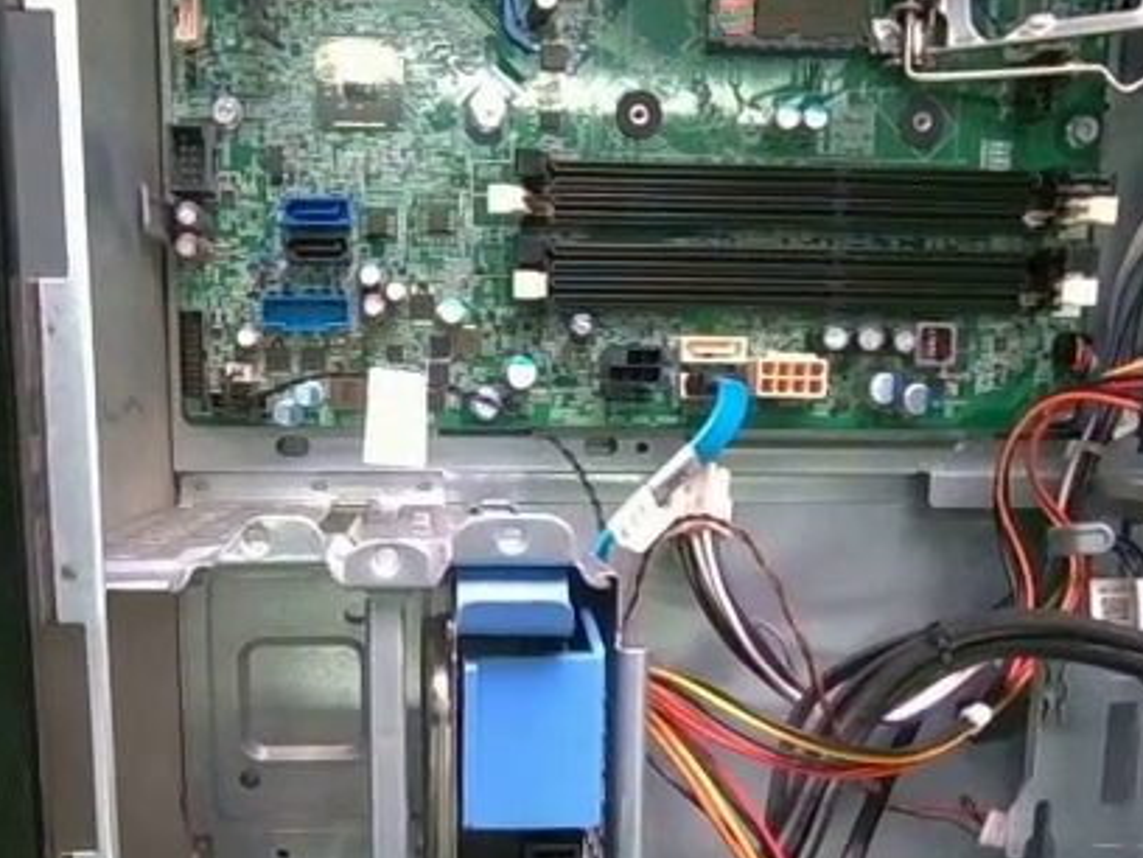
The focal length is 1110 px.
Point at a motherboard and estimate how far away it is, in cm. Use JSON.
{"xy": [578, 161], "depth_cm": 28.4}
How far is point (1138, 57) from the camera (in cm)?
28.0
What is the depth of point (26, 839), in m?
0.147
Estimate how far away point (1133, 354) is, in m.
0.297
